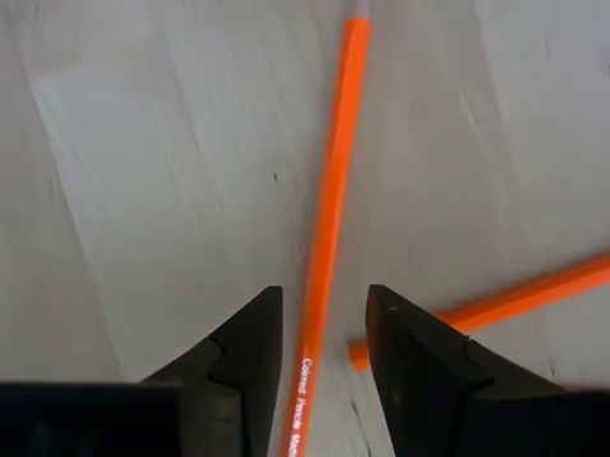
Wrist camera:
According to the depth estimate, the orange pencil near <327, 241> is 12.7 cm from the camera.
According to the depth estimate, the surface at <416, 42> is 12.4 cm from the camera.
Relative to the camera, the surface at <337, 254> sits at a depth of 13.0 cm.
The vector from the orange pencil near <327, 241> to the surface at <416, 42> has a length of 6.5 cm.
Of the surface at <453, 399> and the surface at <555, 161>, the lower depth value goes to the surface at <453, 399>.
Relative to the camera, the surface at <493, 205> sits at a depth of 12.8 cm.
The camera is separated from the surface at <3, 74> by 12.7 cm.
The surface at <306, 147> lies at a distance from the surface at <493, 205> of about 6.0 cm.
